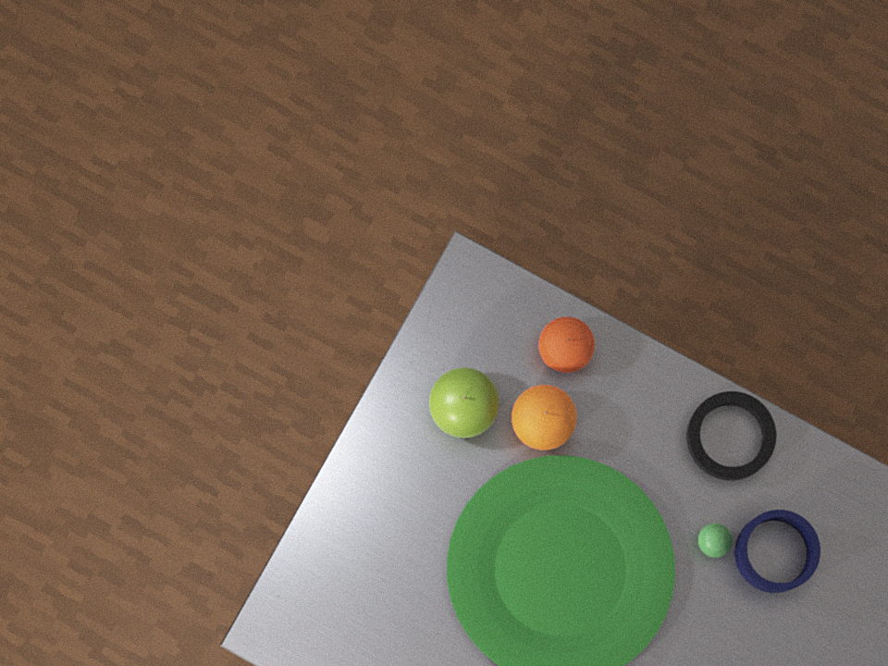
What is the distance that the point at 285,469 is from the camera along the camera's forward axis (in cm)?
350.8

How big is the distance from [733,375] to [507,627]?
934 mm

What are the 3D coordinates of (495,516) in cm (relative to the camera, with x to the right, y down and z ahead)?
(6.0, 21.5, 274.4)

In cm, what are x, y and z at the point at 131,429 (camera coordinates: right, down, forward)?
(-46.8, 14.5, 351.7)

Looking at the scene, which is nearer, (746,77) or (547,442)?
(547,442)

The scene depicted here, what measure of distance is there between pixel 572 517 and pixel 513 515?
0.224ft

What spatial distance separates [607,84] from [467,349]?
37.21 inches

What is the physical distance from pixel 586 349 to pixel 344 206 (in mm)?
925

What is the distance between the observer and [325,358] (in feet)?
11.61

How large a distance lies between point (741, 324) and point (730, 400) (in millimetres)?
808

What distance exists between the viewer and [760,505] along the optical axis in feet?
9.05

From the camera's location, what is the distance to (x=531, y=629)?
272.7 cm

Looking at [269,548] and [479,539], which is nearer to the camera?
[479,539]

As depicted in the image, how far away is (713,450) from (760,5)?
3.600ft

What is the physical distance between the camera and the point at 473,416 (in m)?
2.70

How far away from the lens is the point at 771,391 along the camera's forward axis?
3532 millimetres

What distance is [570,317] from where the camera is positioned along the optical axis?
2.75 m

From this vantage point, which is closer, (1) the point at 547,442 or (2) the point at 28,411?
(1) the point at 547,442

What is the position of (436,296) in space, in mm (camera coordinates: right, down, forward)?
(-9, -44, 2799)

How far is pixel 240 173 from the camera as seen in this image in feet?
11.77

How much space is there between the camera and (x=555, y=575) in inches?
107.80
